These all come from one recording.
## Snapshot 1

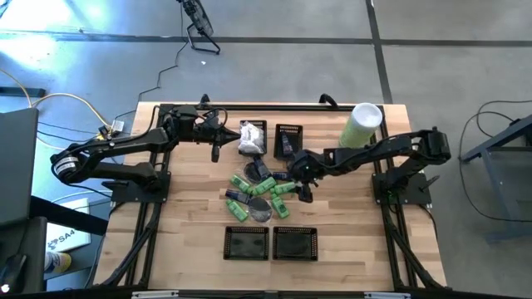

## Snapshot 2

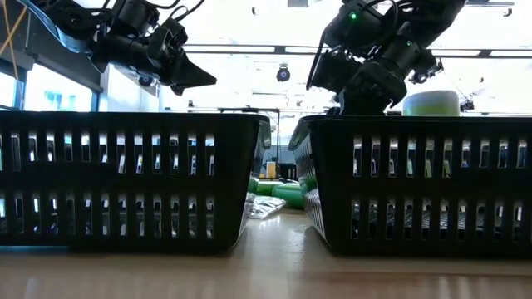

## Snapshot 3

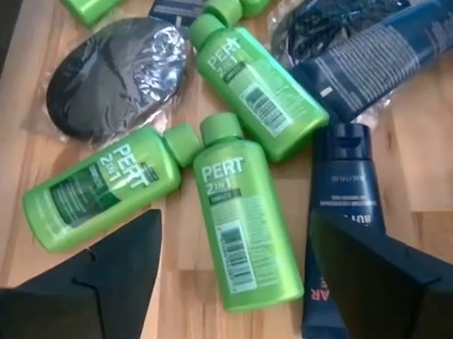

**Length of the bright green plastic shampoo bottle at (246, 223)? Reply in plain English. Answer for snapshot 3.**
Around 85mm long.

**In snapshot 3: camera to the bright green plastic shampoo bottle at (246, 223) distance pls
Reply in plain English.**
Around 147mm.

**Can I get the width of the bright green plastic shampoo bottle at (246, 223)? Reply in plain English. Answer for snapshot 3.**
Best guess: 37mm.

